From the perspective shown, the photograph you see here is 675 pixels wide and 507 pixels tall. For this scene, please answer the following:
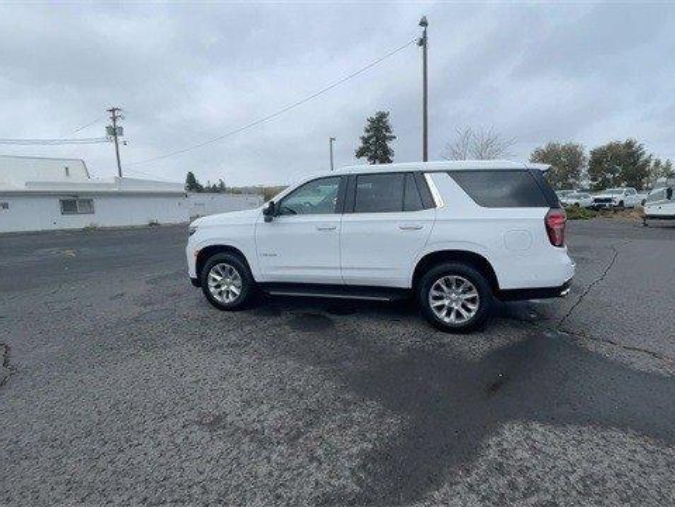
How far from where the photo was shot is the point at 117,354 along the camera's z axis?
446cm

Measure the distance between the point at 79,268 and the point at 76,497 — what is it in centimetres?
1015

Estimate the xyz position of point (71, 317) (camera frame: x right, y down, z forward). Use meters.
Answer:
(-3.87, 0.94, 6.03)

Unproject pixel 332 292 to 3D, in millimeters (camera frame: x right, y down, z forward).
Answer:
(-40, 501, 4984)

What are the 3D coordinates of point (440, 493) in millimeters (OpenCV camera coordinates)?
(604, 1383, 2165)

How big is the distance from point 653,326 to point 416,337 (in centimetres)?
301

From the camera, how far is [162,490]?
2380 mm

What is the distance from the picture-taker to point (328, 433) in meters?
2.79

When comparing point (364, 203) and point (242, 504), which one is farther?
point (364, 203)

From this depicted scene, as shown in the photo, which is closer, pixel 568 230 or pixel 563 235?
pixel 563 235

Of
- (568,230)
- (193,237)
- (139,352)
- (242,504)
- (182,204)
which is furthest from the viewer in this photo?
(182,204)

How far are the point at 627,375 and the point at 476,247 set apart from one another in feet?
6.07

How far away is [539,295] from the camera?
4065mm

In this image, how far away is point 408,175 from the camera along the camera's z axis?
181 inches

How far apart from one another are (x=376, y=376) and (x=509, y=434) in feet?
4.19

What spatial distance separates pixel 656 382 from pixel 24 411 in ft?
17.5

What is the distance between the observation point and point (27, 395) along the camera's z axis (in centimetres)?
365

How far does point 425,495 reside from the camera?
2165mm

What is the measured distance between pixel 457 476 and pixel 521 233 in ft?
8.64

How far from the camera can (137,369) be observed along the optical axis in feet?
13.2

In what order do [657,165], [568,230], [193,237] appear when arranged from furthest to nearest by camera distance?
[657,165] → [568,230] → [193,237]

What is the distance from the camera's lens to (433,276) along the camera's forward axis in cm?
437
